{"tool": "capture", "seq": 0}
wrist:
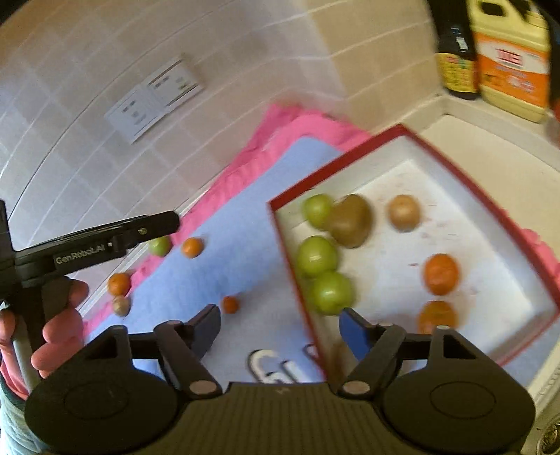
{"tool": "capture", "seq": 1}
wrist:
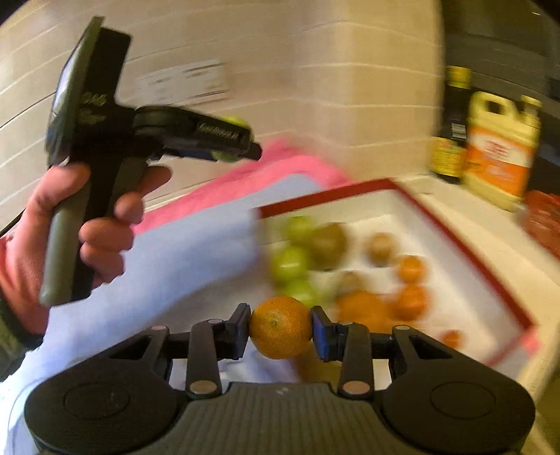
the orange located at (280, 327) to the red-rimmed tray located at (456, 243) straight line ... 244 millimetres
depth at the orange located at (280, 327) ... 115 millimetres
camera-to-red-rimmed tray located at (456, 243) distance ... 251 millimetres
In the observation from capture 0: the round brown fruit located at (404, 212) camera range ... 273 millimetres
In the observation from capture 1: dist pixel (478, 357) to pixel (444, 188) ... 420 millimetres
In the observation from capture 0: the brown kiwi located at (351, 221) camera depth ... 292 millimetres
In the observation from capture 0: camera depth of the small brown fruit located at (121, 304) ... 454 millimetres
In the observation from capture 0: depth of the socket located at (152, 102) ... 368 millimetres
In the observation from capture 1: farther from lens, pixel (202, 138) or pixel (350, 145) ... pixel (350, 145)
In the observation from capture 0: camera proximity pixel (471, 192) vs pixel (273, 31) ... pixel (471, 192)
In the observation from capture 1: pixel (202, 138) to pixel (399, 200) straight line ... 317 millimetres
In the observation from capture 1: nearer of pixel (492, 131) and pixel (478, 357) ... pixel (478, 357)
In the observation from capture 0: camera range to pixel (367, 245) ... 319 millimetres
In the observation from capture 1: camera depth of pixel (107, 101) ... 96 millimetres
